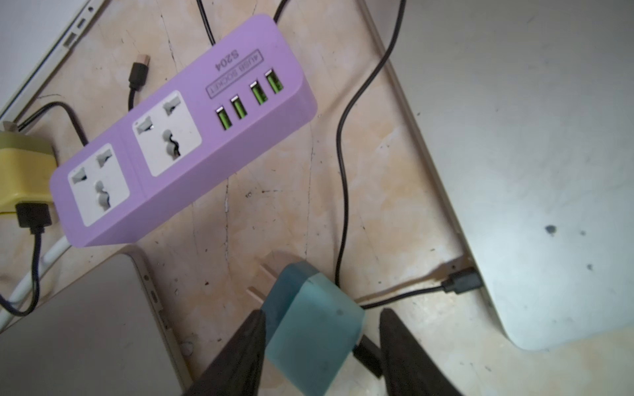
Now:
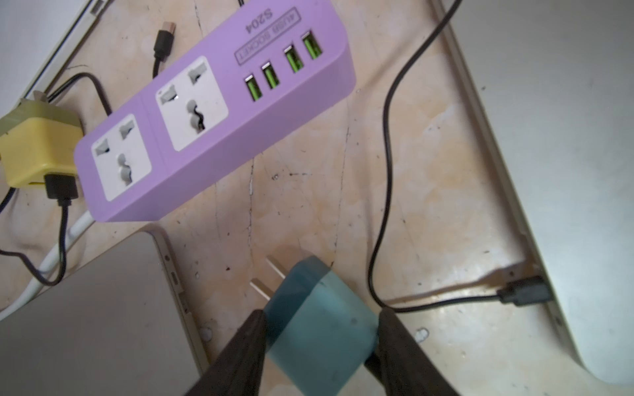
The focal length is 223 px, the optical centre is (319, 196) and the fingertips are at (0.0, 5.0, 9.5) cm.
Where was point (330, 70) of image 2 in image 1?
[290, 102]
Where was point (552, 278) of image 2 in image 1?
[480, 267]
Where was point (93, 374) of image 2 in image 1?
out of view
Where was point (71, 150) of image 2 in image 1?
[45, 179]
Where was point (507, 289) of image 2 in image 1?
[448, 280]
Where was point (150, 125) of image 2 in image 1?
[127, 154]
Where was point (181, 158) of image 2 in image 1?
[158, 182]
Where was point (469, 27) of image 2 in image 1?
[404, 64]
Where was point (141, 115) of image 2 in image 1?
[118, 145]
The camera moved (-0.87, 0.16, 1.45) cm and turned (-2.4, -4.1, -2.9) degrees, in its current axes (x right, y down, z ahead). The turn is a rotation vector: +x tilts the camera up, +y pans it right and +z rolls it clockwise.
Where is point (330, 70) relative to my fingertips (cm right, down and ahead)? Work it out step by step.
In image 1: (290, 102)
Lens distortion: small
Without the rotation = (290, 102) rotated by (2.4, 4.1, 2.9) degrees = (311, 90)
Shift in y = 90 − 70 = 20 px
Pixels from centre = 90 − 196 = -106 px
Depth = (focal length × move down − pixels from centre × move ahead) ÷ shift = (223 × 0.16 − (-106) × 1.45) ÷ 20 = (35.68 − (-153.7)) ÷ 20 = 189.38 ÷ 20 = 9.5 cm
Right of the camera ≈ 0.5 cm
Down from the camera ≈ -5.0 cm
Offset = (right, down, depth) − fingertips = (0.5, -5.0, 9.5) − (0.0, 5.0, 9.5) = (0.5, -10.0, 0.0) cm
Between the fingers? no
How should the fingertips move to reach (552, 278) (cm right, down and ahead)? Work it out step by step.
In image 1: (480, 267)
Lens distortion: small
Without the rotation = (480, 267) rotated by (2.4, 4.1, 2.9) degrees = (499, 269)
Shift in x = 499 − 552 = -53 px
Pixels from centre = 499 − 319 = 180 px
Depth = (focal length × move right − pixels from centre × move ahead) ÷ shift = (223 × (-0.87) − 180 × 1.45) ÷ (-53) = (-194.01 − 261) ÷ (-53) = -455.01 ÷ (-53) = 8.6 cm
Right of the camera ≈ 9.0 cm
Down from the camera ≈ 3.0 cm
Offset = (right, down, depth) − fingertips = (9.0, 3.0, 8.6) − (0.0, 5.0, 9.5) = (9.0, -2.0, -0.9) cm
Between the fingers? no
